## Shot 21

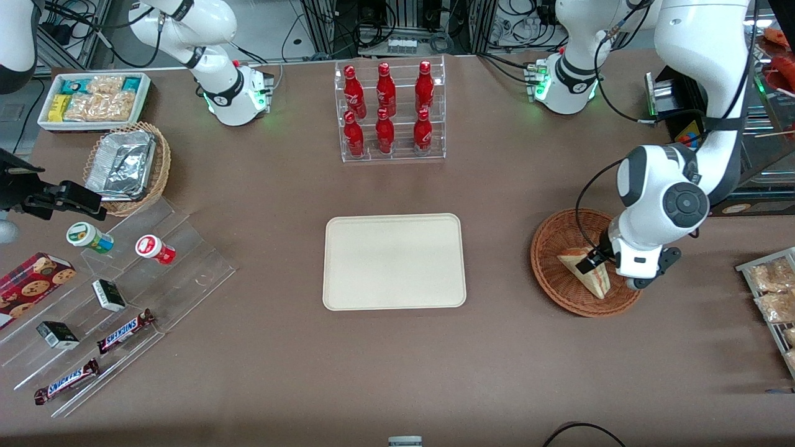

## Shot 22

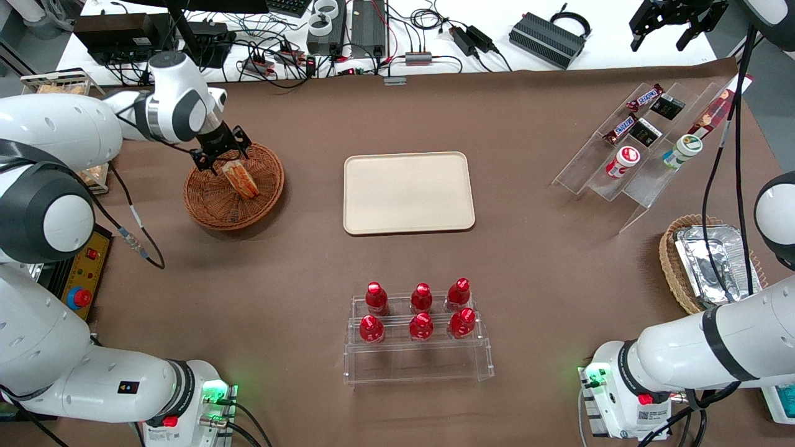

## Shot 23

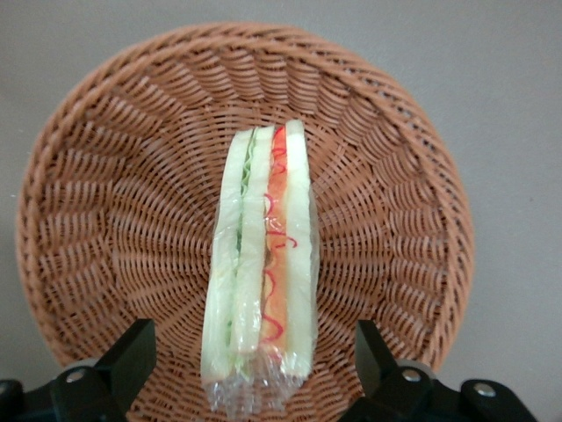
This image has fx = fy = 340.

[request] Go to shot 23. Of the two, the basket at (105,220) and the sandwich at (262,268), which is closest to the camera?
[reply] the sandwich
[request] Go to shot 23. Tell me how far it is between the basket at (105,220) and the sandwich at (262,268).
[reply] 16.1 centimeters
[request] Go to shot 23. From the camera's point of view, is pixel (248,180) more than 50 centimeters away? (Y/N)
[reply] N
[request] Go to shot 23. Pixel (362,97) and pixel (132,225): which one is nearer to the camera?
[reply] pixel (362,97)
